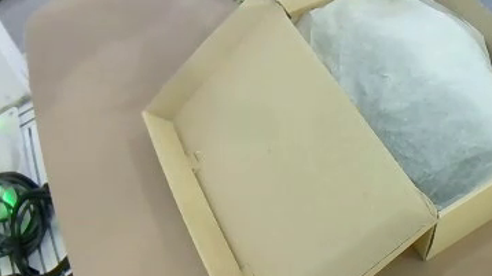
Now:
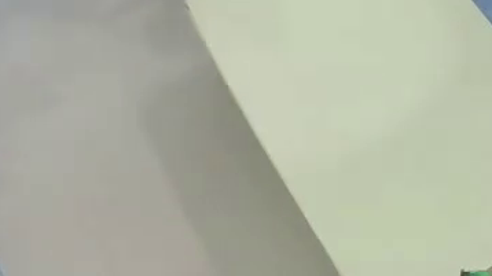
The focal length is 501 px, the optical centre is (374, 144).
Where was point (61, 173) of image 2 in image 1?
[138, 154]
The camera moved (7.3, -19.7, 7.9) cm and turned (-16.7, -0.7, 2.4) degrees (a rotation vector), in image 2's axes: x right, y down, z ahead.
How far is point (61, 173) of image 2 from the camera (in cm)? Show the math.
Match in image 1: (138, 154)
Lens distortion: too large to triangulate
Depth by eye ≈ 55.1 cm
